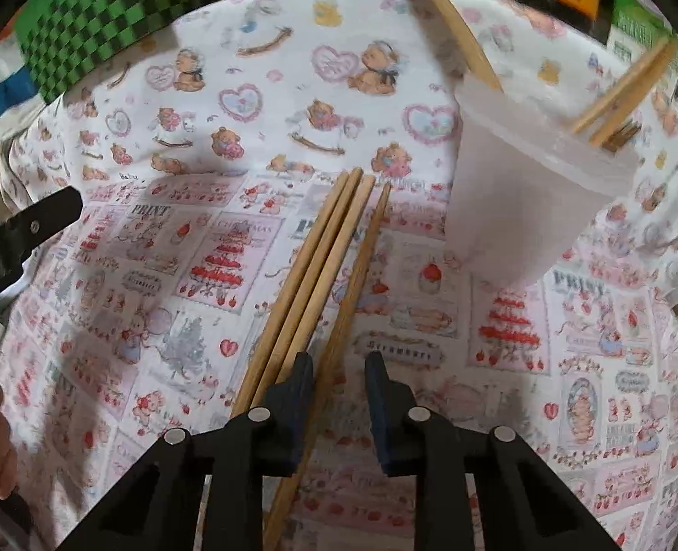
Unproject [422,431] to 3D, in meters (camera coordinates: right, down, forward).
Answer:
(0.023, 0.043, 0.067)

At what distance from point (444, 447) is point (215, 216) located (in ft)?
0.650

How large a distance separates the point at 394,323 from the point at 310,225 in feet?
0.273

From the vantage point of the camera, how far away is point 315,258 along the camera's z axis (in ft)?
0.519

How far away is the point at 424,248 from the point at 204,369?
0.466 feet

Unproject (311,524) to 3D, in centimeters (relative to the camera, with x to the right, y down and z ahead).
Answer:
(-1.2, 10.8, 8.7)

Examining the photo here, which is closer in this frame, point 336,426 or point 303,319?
point 336,426

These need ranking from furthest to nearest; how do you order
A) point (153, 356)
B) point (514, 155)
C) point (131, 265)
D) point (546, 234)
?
point (131, 265)
point (153, 356)
point (546, 234)
point (514, 155)

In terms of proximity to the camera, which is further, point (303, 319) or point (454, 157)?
point (454, 157)

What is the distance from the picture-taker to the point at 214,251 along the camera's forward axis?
0.569 feet

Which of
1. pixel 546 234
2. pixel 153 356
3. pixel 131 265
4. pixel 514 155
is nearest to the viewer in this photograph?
pixel 514 155

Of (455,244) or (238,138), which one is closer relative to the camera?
(455,244)

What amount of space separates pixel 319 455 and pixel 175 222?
0.193m

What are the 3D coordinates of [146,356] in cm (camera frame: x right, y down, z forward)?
(-11.4, 4.7, 13.4)

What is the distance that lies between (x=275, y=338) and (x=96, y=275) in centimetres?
17.9

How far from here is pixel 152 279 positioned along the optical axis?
6.47 inches

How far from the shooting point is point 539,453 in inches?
3.66

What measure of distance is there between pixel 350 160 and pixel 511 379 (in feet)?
0.584

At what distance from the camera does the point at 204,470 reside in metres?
0.059

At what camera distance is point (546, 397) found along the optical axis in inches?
4.28

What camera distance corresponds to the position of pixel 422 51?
0.117m

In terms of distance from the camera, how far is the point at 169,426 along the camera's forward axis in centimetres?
11.2

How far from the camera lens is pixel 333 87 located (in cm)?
14.9
